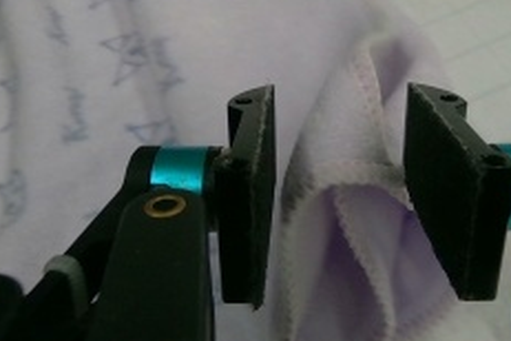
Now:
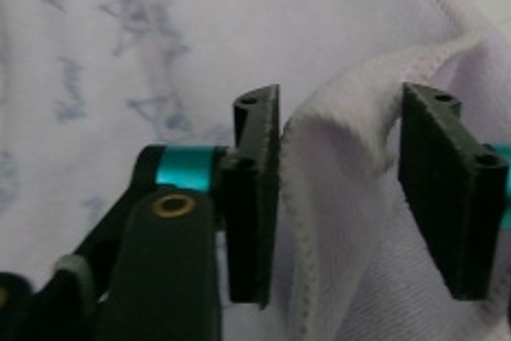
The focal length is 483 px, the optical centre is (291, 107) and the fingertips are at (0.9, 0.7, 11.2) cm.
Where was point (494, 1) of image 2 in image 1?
[448, 39]
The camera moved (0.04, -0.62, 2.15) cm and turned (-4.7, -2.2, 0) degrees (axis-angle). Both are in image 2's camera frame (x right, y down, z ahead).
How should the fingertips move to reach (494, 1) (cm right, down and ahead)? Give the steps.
Same point in image 1: (448, 39)
Lens distortion: small
Without the rotation = (448, 39) rotated by (4.7, 2.2, 0) degrees = (471, -3)
Disparity in x = 471 - 494 = -23 px
Pixels from centre = 471 - 291 = 180 px
Depth = (focal length · move right - pixels from centre · move ahead) / disparity = (483 · 0.04 - 180 · 2.15) / (-23) = (19.32 - 387) / (-23) = -367.68 / (-23) = 16.0 cm
Right of the camera = (x - centre x) · depth / focal length = (494 - 291) · 16.0 / 483 = 6.7 cm
Down from the camera = (y - centre y) · depth / focal length = (1 - 107) · 16.0 / 483 = -3.5 cm
From the fingertips = (right, down, depth) - fingertips = (6.7, -3.5, 16.0) - (0.9, 0.7, 11.2) = (5.8, -4.2, 4.8) cm
Between the fingers? no
